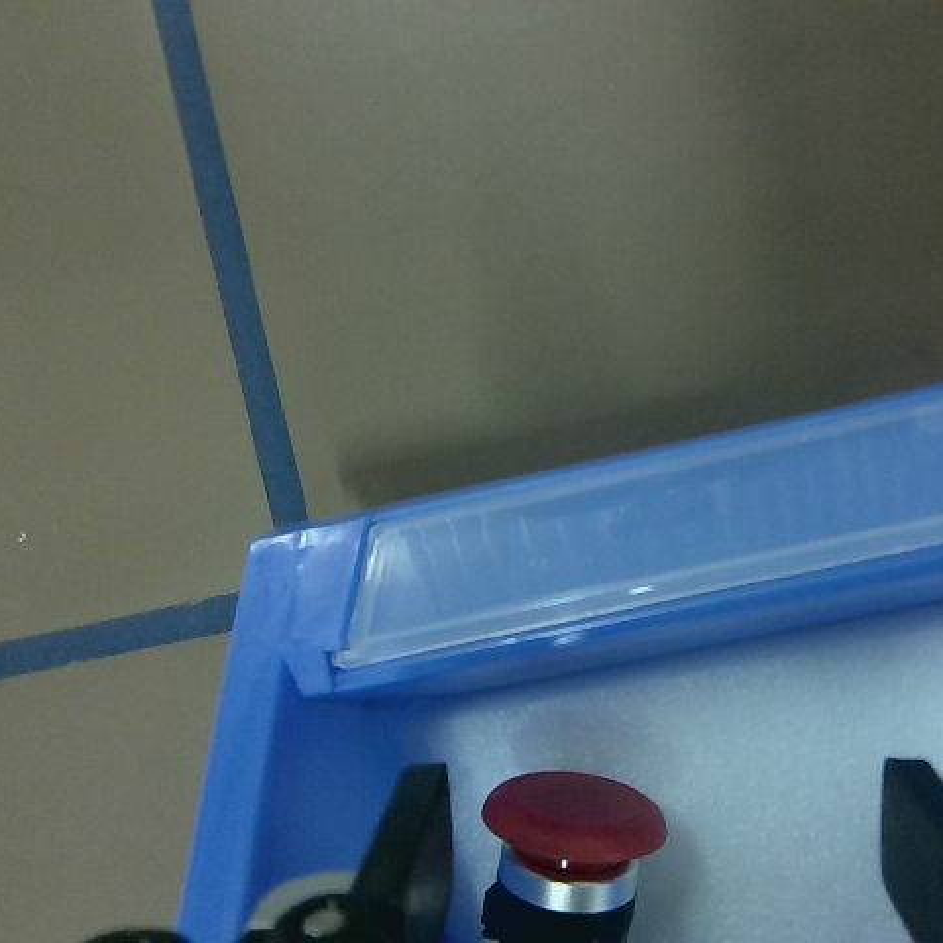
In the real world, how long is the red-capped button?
about 0.036 meters
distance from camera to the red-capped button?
about 0.180 meters
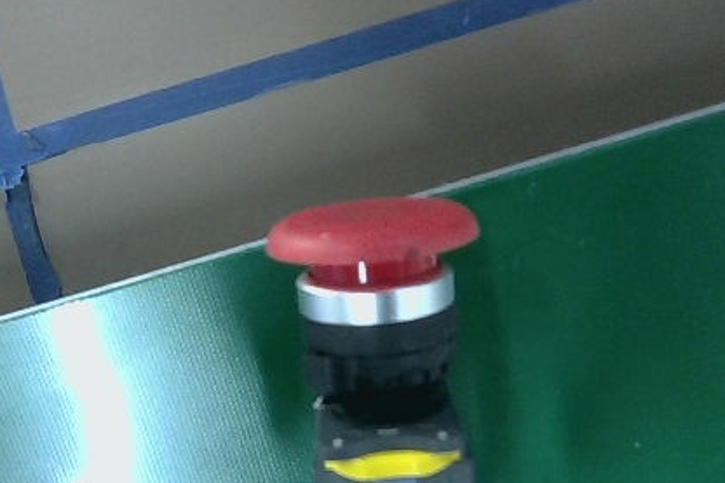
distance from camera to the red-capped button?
about 0.148 meters
